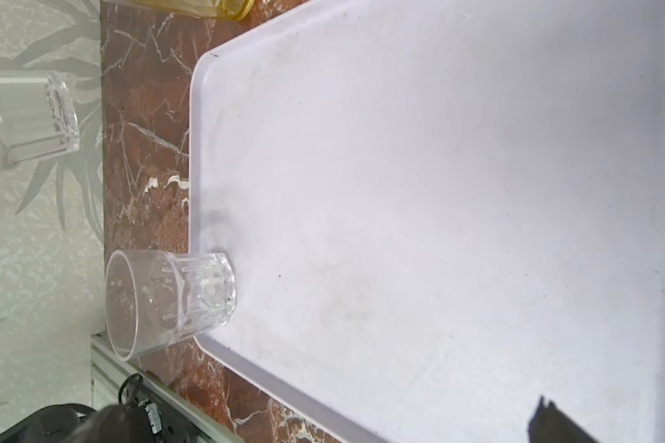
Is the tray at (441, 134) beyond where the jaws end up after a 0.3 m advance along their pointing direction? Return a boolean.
False
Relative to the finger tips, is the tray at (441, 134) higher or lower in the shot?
Higher
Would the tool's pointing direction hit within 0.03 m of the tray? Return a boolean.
False
